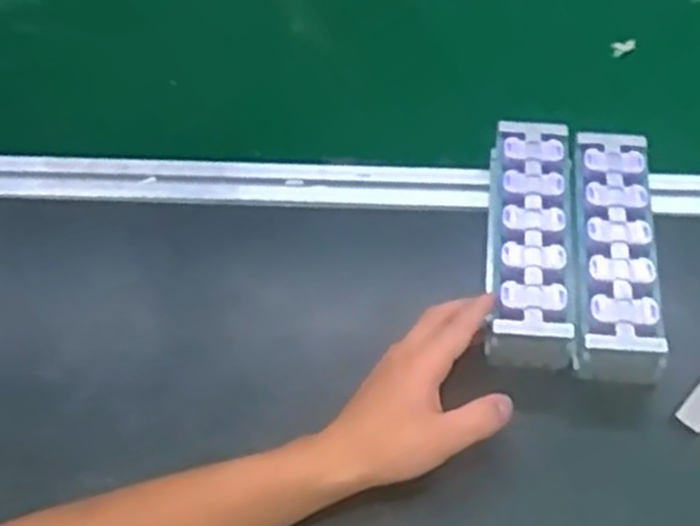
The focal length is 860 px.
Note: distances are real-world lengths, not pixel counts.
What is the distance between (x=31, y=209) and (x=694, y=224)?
20.50 inches

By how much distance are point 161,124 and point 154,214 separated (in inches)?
17.95

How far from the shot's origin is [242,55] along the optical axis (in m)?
1.04

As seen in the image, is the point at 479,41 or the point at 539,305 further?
the point at 479,41

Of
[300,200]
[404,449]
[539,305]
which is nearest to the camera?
[404,449]

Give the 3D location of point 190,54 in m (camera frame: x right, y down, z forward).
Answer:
(-0.185, -0.244, 1.044)

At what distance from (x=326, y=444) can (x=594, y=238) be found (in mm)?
238

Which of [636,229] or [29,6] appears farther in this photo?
[29,6]

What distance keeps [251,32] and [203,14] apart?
2.24 inches

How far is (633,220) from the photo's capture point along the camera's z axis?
601mm

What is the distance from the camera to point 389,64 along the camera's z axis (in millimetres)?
1040

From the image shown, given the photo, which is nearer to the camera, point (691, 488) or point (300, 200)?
point (691, 488)

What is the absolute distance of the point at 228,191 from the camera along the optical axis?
2.311 ft

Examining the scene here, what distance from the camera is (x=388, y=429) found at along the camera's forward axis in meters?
0.50

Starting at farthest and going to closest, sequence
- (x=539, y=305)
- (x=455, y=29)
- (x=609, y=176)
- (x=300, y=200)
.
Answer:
(x=455, y=29)
(x=300, y=200)
(x=609, y=176)
(x=539, y=305)

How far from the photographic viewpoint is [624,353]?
549 mm

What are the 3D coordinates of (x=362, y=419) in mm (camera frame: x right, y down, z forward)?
(8, 91, 505)

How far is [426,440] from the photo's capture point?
0.50 meters

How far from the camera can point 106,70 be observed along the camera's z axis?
1.06 metres

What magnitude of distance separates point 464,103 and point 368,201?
0.42 meters

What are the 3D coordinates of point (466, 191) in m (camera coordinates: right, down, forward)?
(0.093, -0.057, 0.682)

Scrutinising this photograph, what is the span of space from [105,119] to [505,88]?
496mm

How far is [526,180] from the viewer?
0.62 meters
